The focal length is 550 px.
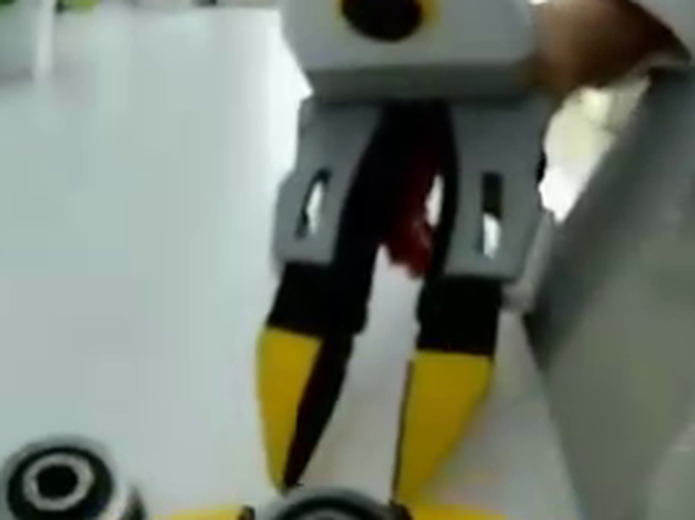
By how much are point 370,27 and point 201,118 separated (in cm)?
39.2

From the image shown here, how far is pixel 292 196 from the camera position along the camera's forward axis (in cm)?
17.9

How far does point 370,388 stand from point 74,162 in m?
0.303

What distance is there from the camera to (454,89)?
0.163 metres

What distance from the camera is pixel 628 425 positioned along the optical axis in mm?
194

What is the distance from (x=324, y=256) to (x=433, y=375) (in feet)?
0.163

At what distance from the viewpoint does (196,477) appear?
0.517ft

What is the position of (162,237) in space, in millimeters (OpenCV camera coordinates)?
(-100, -12, 288)

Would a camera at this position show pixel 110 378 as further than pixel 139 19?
No

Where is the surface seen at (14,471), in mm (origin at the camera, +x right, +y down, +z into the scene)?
(-90, 59, 123)

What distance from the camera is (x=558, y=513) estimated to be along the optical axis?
0.156m

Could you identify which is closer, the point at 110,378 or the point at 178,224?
the point at 110,378

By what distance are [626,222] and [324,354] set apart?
6.54 inches

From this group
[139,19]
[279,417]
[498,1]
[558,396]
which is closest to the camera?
[498,1]

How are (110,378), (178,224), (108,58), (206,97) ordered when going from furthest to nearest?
(108,58) → (206,97) → (178,224) → (110,378)

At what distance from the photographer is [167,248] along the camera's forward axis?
11.01 inches

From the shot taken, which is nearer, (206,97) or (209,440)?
(209,440)

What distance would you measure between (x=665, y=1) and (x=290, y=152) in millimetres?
300

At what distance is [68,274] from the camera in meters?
0.247

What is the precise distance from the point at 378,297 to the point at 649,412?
0.133 metres

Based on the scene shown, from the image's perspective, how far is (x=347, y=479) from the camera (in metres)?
0.164

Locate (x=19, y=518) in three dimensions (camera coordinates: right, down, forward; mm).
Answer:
(-83, 67, 112)

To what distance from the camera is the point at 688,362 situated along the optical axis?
0.598 feet
